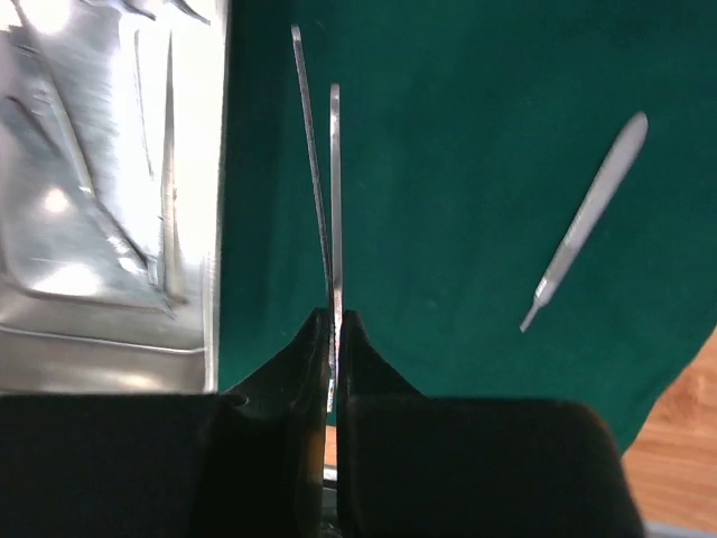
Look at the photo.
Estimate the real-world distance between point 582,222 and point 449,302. 7.8 cm
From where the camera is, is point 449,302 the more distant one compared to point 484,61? Yes
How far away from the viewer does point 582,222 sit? 21.7 cm
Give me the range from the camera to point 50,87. 18.9 cm
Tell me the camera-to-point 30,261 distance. 22.7 cm
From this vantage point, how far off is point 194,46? 18.3 cm
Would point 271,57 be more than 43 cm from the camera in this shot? No
